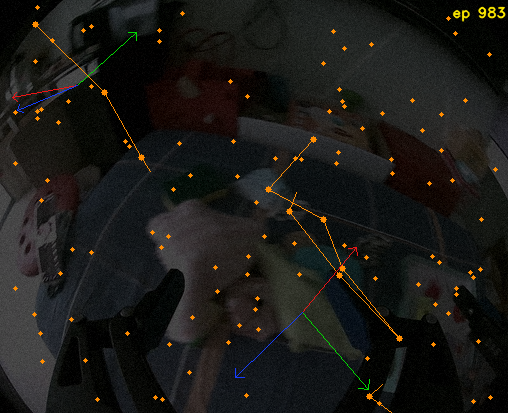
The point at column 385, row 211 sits 0.34 m from the camera.
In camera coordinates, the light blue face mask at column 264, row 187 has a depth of 0.31 m.
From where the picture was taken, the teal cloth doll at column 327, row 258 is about 0.18 m away.
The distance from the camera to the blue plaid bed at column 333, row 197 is 0.34 m.
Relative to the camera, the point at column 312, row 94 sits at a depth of 0.58 m.
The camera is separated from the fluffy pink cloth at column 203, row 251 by 0.16 m.
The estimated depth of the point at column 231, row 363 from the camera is 0.19 m.
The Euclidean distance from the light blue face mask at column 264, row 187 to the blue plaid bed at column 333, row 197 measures 0.14 m.
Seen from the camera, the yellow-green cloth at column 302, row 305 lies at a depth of 0.15 m.
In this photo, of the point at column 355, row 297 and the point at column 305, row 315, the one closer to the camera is the point at column 355, row 297.
